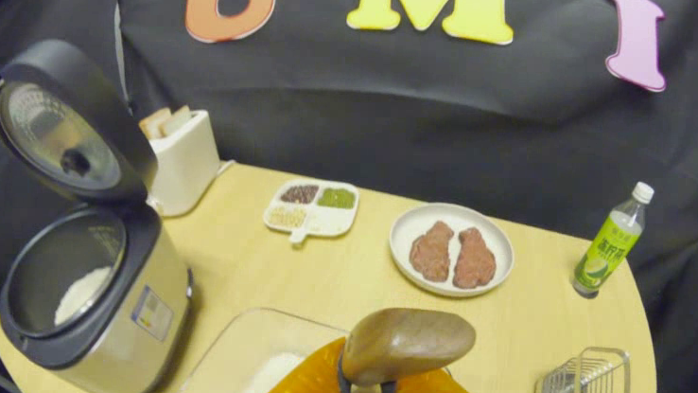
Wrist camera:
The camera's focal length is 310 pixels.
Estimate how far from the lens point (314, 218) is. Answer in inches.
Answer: Maybe 21.3 in.
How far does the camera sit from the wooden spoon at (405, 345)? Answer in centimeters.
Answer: That's 7.6 cm.
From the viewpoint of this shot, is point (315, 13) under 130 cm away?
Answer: Yes.
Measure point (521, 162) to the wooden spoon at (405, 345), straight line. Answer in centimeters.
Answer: About 68.3 cm.
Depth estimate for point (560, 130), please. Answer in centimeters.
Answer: Looks like 54.5 cm.
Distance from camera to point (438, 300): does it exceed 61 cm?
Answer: No.
